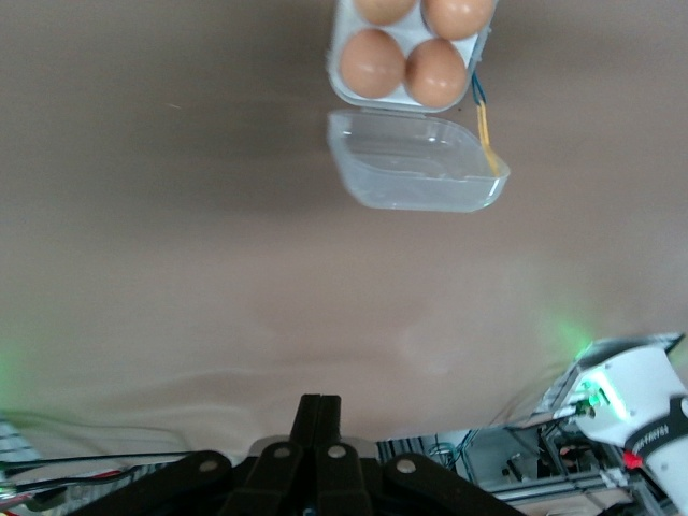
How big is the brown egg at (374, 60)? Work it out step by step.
True span: about 4.1 cm
Opposite edges: (348, 87), (395, 41)
Span in the image = sqrt((395 - 348)^2 + (87 - 41)^2) = 66 px
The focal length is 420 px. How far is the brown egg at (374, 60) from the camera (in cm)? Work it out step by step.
Depth = focal length * true span / span in the image = 420 * 4.1 / 66 = 26.1 cm
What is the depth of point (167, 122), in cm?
31.5
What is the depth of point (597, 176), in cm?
43.5
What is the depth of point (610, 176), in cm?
43.8
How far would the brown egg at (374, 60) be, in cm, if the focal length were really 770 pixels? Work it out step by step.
Depth = focal length * true span / span in the image = 770 * 4.1 / 66 = 47.8 cm
